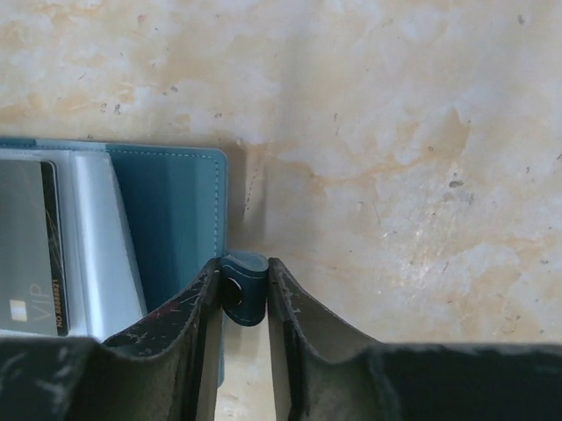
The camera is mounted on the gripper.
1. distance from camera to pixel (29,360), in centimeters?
It's roughly 3.1 cm from the lens.
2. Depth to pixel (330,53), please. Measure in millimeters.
Close to 150 mm.
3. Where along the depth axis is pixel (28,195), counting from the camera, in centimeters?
16.3 cm from the camera.
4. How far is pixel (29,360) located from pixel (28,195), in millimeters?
Roughly 163 mm.
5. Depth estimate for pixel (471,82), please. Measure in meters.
It's 0.146 m away.
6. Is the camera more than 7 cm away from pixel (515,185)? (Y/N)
Y
